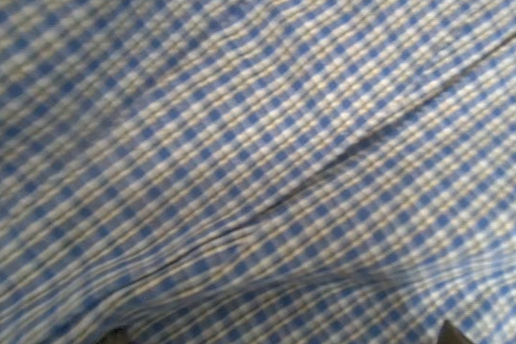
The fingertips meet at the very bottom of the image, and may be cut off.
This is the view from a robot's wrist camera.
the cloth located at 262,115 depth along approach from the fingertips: 0.035 meters.
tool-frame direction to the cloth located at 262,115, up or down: Up.
